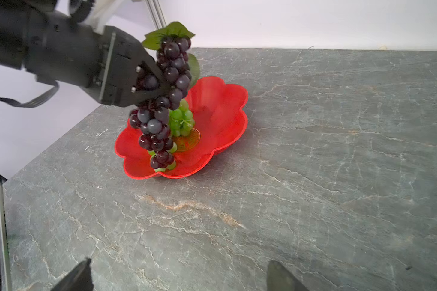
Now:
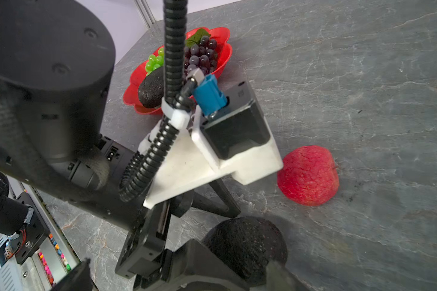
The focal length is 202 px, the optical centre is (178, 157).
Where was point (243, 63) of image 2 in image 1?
[259, 132]
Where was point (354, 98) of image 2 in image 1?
[400, 241]
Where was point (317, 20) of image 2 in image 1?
[354, 102]
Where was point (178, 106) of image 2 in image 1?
moved
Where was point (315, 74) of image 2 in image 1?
[347, 181]
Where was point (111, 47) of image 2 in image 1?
moved
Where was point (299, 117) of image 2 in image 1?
[320, 242]
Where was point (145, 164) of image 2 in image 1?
moved
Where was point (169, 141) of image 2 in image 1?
moved
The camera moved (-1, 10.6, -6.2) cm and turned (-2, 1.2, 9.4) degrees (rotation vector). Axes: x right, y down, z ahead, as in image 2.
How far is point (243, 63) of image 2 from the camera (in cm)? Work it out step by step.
Same point in image 1: (259, 132)
Lens distortion: small, but non-square pixels can throw off triangulation
Depth by eye ≈ 40.8 cm
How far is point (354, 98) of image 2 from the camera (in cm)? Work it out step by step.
Same point in image 1: (400, 241)
Lens distortion: small, but non-square pixels can throw off triangulation
Depth by eye ≈ 26.3 cm
